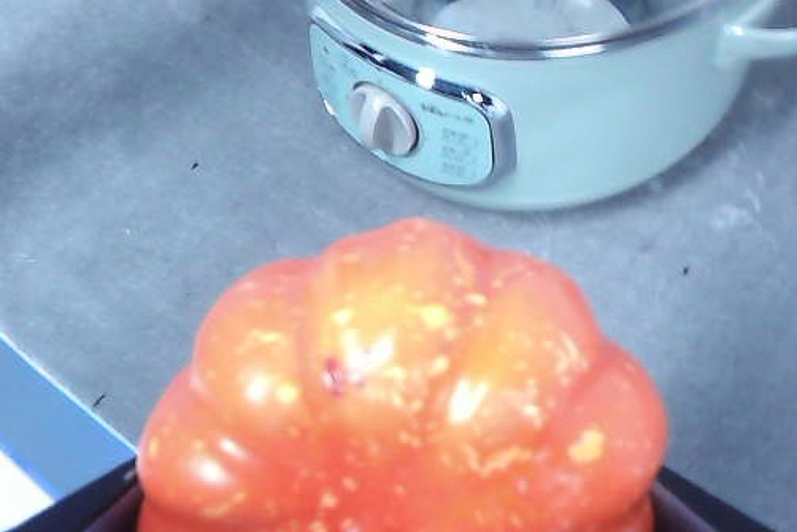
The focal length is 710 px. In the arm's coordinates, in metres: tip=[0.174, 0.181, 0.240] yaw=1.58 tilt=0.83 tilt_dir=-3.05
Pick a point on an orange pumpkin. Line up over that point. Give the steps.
Orange pumpkin: at (405, 456)
Going straight down, the gripper lands at: (393, 464)
Error right in the picture ≈ 0.005 m
Error up in the picture ≈ -0.010 m
Picture right, in the arm's axes = (cos(yaw), sin(yaw)) = (cos(1.58), sin(1.58)) = (-0.009, 1.000)
Picture up, in the arm's axes = (-sin(yaw), cos(yaw)) = (-1.000, -0.009)
Move = error right * picture right + error up * picture up = 0.005 * (-0.009, 1.000) + (-0.010) * (-1.000, -0.009) = (0.010, 0.005) m
Goal = tip + move = (0.174, 0.181) + (0.010, 0.005) = (0.184, 0.186) m
Length of the move = sqrt(0.010^2 + 0.005^2) = 0.011 m
Lined up already (within 0.02 m)? 0.011 < 0.02, so yes
